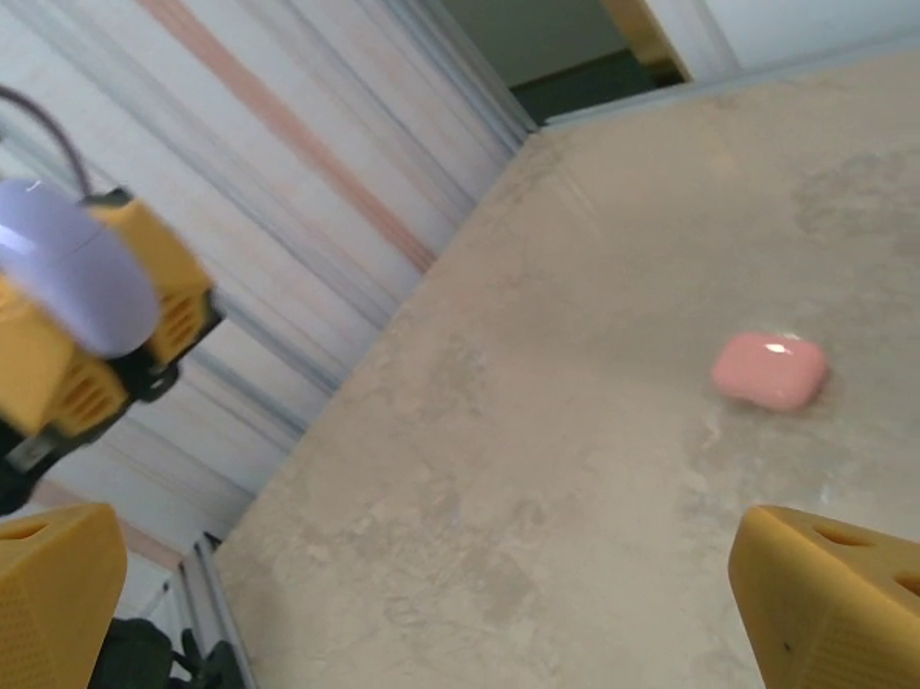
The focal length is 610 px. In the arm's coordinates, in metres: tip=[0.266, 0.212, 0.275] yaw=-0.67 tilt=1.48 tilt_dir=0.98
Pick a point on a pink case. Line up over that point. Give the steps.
Pink case: at (770, 369)
Spot straight below the gripper: below the image
Error right in the image ≈ 0.058 m
Error up in the image ≈ 0.217 m
Image right, in the arm's axes = (cos(yaw), sin(yaw)) = (cos(-0.67), sin(-0.67)) = (0.784, -0.621)
Image up, in the arm's axes = (-sin(yaw), cos(yaw)) = (0.621, 0.784)
Move = error right · image right + error up · image up = 0.058 · (0.784, -0.621) + 0.217 · (0.621, 0.784) = (0.180, 0.134) m
New position = tip + move = (0.266, 0.212) + (0.180, 0.134) = (0.446, 0.346) m
Length of the move = √(0.180² + 0.134²) = 0.224 m
Already lined up (within 0.02 m)? 0.224 ≥ 0.02, so no
